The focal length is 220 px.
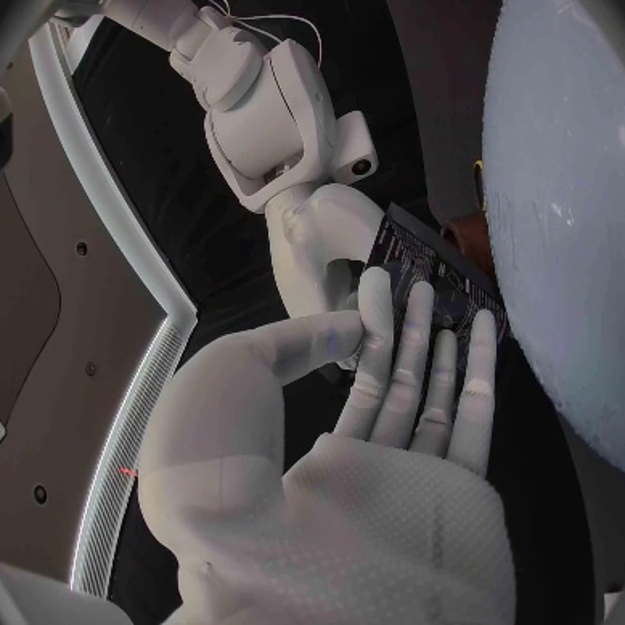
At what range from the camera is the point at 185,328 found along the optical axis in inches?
58.04

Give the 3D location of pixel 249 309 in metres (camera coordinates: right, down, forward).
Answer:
(-0.385, -0.018, 1.306)

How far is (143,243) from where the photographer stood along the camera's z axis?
121.4 centimetres

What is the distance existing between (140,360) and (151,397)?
7.86 inches

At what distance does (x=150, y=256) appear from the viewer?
4.127ft

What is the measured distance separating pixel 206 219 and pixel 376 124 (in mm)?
1016

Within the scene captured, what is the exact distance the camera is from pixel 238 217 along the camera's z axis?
116.2cm

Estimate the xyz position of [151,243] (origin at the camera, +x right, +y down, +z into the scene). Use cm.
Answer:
(-113.7, -41.2, 127.7)

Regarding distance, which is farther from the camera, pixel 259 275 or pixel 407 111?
pixel 259 275

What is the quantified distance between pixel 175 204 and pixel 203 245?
0.905 feet

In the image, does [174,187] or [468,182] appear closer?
[468,182]

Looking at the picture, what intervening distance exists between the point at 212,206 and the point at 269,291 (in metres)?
0.530

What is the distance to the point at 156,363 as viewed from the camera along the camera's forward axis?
3.937ft

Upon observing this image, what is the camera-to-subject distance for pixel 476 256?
0.237m

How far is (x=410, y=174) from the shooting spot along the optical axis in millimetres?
942

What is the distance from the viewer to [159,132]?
895mm

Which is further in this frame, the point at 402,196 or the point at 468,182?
the point at 402,196
